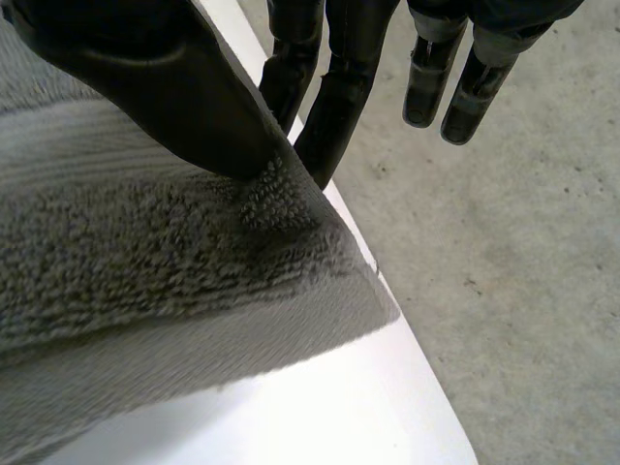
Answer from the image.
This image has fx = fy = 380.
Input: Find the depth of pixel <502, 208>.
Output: around 0.501 m
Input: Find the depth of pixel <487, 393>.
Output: around 0.521 m
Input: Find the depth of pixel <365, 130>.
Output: around 0.581 m
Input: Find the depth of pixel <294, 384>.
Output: around 0.356 m
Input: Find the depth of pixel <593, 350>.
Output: around 0.464 m
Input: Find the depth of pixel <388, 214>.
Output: around 0.571 m
